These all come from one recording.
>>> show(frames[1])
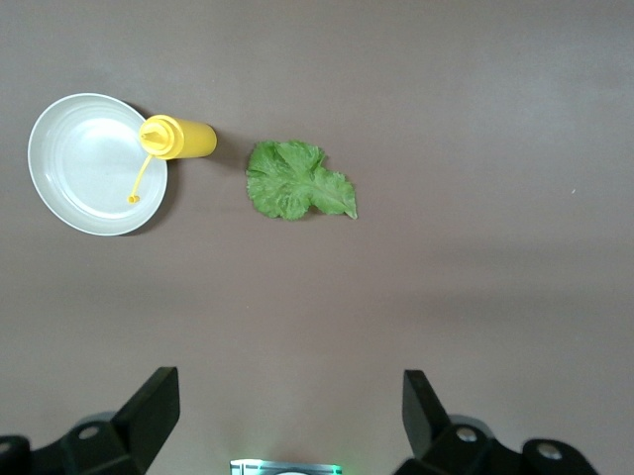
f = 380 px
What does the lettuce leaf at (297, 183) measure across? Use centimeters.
Approximately 14.4 centimetres.
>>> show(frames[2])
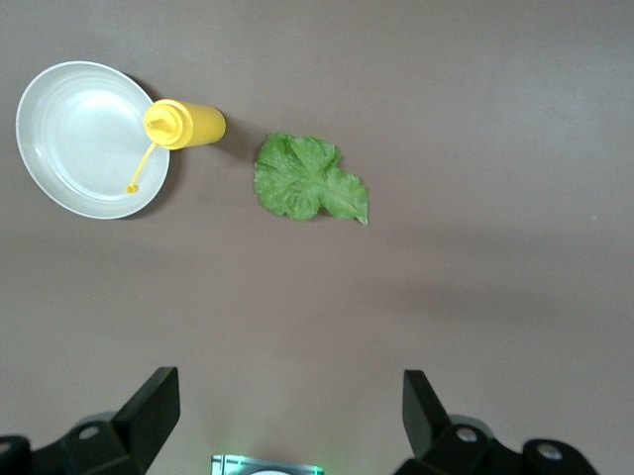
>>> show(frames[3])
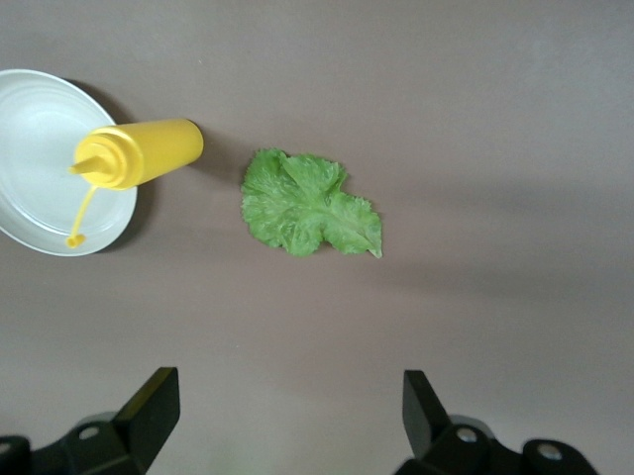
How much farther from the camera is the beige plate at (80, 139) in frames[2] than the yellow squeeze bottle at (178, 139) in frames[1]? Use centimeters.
9.7 centimetres.
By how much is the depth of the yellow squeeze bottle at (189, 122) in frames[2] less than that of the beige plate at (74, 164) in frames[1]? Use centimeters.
18.0 centimetres.
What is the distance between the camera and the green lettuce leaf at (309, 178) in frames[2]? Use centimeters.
Approximately 51.0 centimetres.
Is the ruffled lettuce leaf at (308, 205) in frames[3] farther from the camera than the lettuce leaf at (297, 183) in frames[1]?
No.
